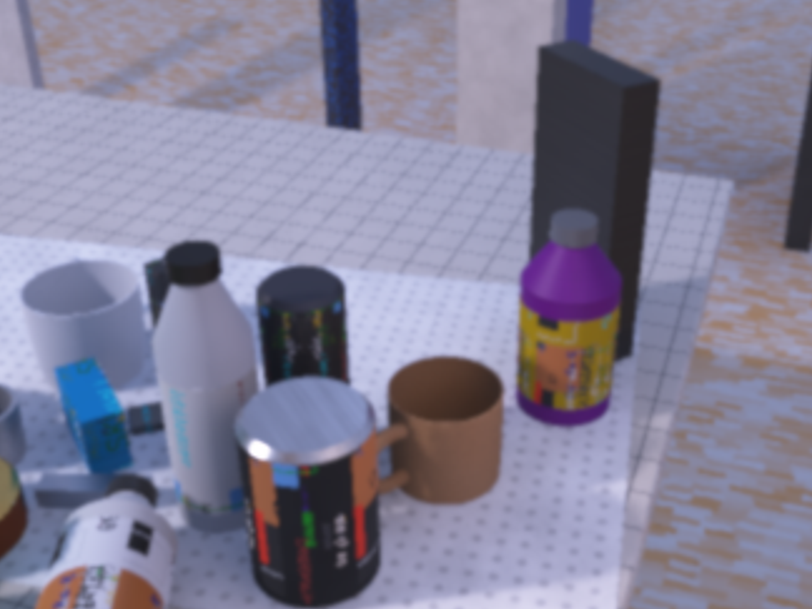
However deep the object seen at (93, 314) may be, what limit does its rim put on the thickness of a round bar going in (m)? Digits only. 0.08
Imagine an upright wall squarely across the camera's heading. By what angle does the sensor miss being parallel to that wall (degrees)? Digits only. 31
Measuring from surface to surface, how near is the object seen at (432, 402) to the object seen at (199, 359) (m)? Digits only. 0.06
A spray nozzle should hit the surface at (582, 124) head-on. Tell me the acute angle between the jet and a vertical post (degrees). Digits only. 90
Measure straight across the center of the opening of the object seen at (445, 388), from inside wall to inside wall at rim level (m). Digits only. 0.07
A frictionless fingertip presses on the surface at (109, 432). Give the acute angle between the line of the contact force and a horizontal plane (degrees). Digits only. 0
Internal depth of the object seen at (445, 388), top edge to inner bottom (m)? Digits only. 0.06
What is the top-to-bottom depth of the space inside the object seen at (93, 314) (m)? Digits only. 0.07
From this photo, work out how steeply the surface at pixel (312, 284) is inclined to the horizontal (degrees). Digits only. 0
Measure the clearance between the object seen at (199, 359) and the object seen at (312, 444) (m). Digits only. 0.02
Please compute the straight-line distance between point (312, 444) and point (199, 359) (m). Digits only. 0.09
